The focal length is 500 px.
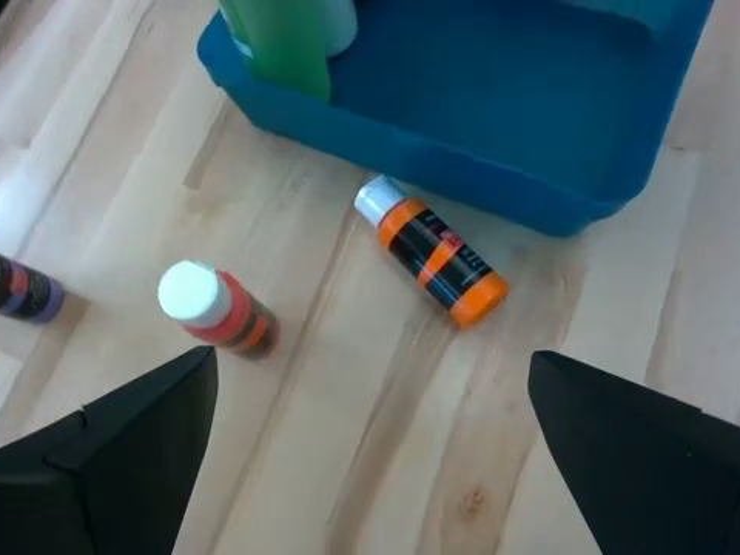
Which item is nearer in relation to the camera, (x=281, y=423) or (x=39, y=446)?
(x=39, y=446)

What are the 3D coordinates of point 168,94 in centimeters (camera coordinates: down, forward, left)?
(-13.5, 35.7, 14.9)

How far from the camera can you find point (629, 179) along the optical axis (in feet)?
0.86

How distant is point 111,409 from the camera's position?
73 millimetres

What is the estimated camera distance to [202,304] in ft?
0.67

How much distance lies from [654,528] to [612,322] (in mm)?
234

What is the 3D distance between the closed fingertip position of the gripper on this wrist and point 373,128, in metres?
0.19

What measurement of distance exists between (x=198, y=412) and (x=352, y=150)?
0.24m

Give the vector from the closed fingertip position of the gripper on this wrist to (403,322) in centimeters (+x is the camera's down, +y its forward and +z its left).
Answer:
(0.7, 18.8, -1.8)

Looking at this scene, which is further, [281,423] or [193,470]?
[281,423]

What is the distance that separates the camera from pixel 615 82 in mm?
334

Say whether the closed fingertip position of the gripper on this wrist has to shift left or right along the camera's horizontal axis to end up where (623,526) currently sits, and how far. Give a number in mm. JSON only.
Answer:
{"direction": "right", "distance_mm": 39}

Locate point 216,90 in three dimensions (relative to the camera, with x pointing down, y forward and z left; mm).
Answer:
(-136, 355, 112)

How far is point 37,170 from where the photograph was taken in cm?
34.6

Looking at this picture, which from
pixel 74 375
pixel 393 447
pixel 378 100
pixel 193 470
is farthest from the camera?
pixel 378 100

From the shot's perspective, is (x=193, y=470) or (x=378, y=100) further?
(x=378, y=100)

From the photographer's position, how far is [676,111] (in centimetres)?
32.4

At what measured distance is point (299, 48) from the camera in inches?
11.06

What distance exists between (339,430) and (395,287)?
0.09 metres

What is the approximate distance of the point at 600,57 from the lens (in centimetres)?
34.0

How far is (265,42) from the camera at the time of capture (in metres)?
0.27

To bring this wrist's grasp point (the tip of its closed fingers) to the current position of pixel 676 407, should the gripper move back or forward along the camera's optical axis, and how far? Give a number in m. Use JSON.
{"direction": "back", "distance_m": 0.030}

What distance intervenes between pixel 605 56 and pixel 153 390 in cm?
36.1

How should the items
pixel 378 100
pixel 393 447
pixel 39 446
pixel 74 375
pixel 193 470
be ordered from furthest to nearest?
pixel 378 100
pixel 74 375
pixel 393 447
pixel 193 470
pixel 39 446

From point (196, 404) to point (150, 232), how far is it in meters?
0.27

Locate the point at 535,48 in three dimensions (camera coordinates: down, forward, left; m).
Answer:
(-0.154, 0.345, -0.111)

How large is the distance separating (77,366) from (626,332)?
0.33 m
